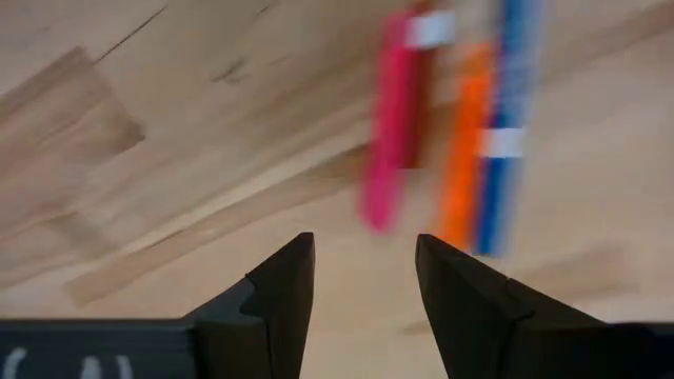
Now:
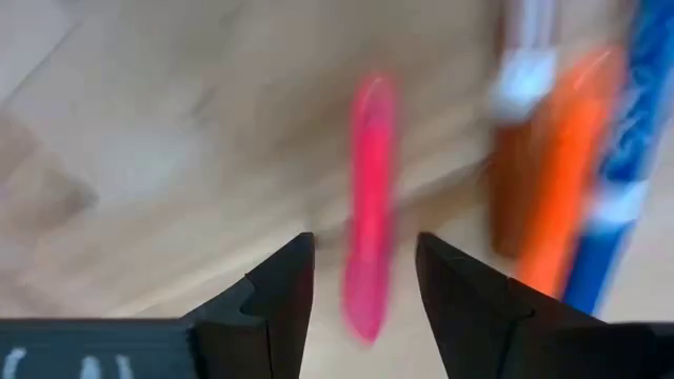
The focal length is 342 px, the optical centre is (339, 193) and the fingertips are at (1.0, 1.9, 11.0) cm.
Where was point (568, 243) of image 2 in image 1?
[476, 171]
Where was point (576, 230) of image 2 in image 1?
[480, 160]
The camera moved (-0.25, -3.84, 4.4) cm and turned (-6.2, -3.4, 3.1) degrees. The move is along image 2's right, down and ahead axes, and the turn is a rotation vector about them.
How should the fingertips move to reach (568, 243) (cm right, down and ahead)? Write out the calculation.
Match in image 1: (476, 171)
Lens distortion: small
Corrected for the turn = (476, 171) rotated by (6.2, 3.4, -3.1) degrees = (500, 124)
Disparity in y = 124 - 243 = -119 px
Pixels from centre = 124 - 193 = -69 px
Depth = (focal length · move down - pixels from centre · move ahead) / disparity = (342 · (-3.84) - (-69) · 4.4) / (-119) = (-1313.28 - (-303.6)) / (-119) = -1009.68 / (-119) = 8.5 cm
Right of the camera = (x - centre x) · depth / focal length = (568 - 339) · 8.5 / 342 = 5.7 cm
Down from the camera = (y - centre y) · depth / focal length = (243 - 193) · 8.5 / 342 = 1.2 cm
From the fingertips = (right, down, depth) - fingertips = (5.7, 1.2, 8.5) - (1.0, 1.9, 11.0) = (4.7, -0.7, -2.5) cm
Between the fingers? maybe
